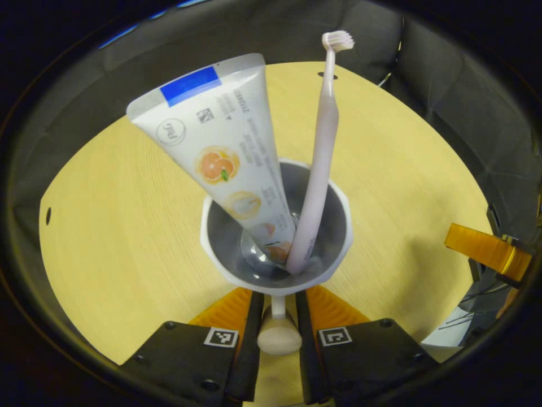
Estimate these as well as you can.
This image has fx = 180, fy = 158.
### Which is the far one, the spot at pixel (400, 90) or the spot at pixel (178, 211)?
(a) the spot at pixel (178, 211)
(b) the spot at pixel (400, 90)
(b)

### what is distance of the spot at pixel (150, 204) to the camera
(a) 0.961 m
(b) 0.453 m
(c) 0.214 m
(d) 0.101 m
(c)

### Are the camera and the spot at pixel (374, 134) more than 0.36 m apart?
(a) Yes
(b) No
(b)

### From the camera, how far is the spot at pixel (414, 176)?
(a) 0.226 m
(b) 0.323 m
(a)

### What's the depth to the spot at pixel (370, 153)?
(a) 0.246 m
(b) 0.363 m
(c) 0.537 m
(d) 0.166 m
(a)

